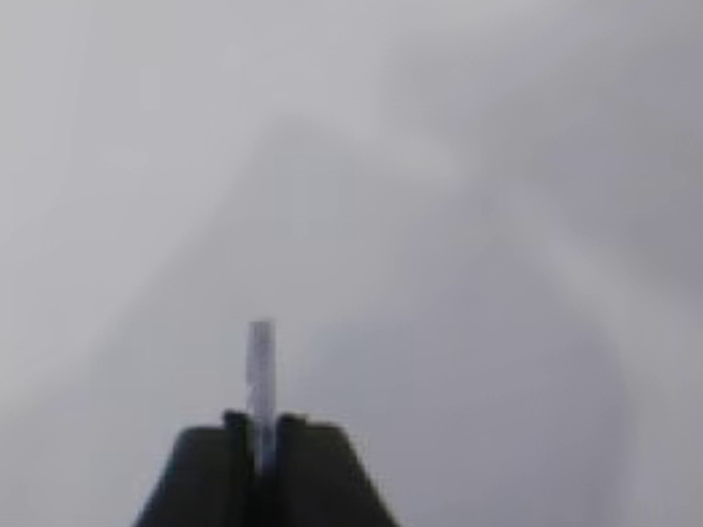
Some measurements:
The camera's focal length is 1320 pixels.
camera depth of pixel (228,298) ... 16.0 inches
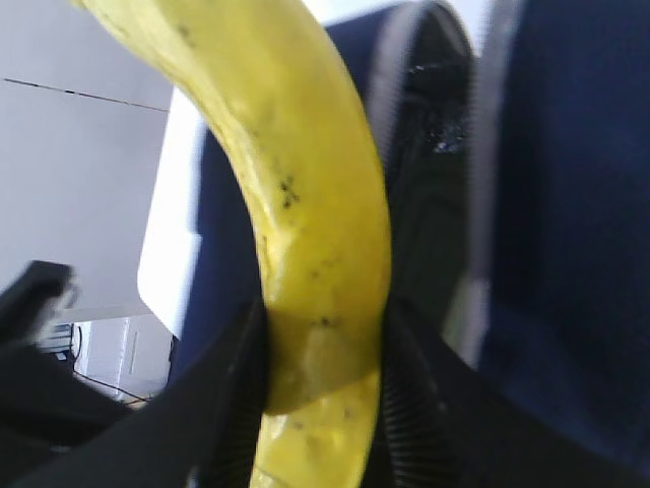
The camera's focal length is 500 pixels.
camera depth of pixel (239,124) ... 3.9 inches
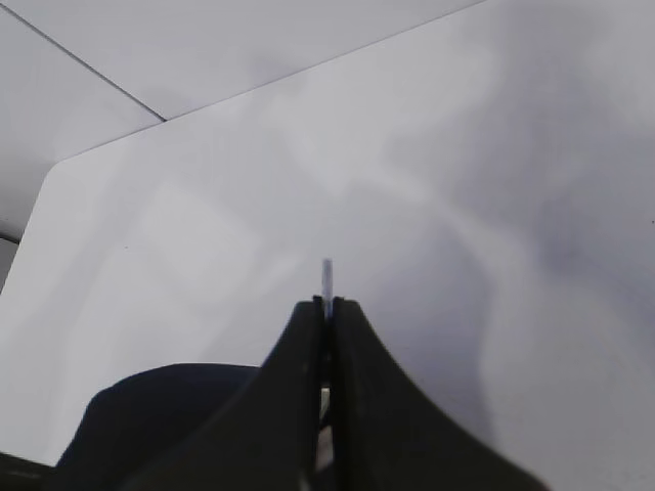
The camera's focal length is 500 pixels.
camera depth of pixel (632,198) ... 11.8 inches
